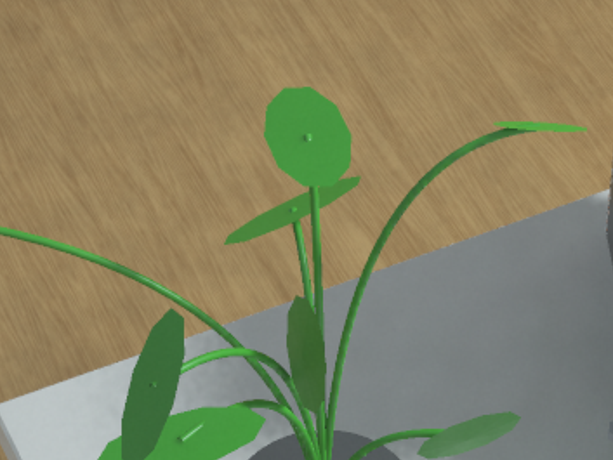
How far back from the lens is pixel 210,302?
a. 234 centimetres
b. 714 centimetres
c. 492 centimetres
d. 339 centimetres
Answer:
a.
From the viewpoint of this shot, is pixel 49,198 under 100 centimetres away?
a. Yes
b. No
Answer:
b.
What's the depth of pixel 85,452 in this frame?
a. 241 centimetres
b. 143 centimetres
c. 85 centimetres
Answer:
b.
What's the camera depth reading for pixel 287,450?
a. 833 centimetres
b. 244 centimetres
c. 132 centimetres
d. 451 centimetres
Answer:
c.
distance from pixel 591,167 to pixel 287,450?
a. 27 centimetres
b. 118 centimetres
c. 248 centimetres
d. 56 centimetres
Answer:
b.
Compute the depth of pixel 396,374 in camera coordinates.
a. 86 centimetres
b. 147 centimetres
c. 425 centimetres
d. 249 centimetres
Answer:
b.
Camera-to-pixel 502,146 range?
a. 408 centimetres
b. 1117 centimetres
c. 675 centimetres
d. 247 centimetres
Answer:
d.
